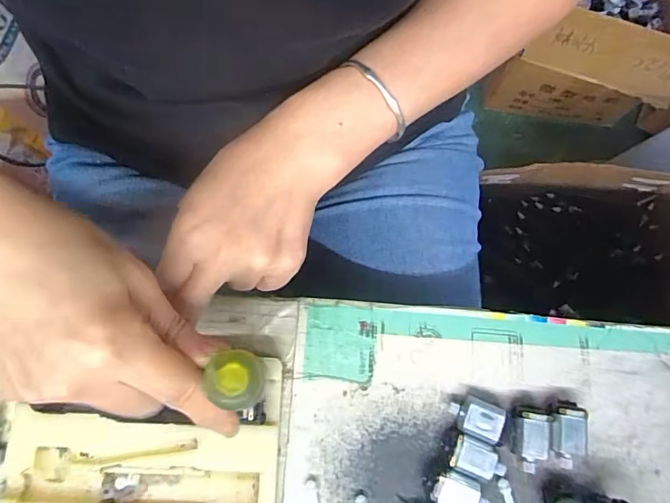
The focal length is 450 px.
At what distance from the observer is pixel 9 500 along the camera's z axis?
0.224 meters

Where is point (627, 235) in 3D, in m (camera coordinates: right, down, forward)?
(0.424, -0.024, 0.677)

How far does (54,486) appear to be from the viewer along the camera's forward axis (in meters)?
0.231

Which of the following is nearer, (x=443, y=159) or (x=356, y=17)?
(x=356, y=17)

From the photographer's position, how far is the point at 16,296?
0.524 feet

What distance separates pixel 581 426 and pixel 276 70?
24.8 cm

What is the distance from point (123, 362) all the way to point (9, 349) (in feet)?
0.143

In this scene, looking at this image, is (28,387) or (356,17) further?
(356,17)

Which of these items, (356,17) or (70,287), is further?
(356,17)

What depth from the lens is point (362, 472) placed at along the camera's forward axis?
253 millimetres

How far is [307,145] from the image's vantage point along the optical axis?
0.241 m

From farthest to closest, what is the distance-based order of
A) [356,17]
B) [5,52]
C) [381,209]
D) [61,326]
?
[5,52] → [381,209] → [356,17] → [61,326]

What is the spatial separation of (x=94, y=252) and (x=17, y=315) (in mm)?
34

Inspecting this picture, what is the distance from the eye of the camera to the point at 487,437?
24.5cm

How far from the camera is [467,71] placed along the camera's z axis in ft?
0.842

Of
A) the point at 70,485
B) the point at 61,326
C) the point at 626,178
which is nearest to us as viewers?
the point at 61,326

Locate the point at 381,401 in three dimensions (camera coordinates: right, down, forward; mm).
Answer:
(27, 86, 262)

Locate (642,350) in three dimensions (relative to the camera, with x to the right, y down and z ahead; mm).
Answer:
(180, 58, 274)

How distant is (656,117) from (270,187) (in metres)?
1.117

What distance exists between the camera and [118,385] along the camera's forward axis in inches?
6.80

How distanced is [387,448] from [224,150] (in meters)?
0.188

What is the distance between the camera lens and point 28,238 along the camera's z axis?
0.165m

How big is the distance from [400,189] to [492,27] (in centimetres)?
12.9
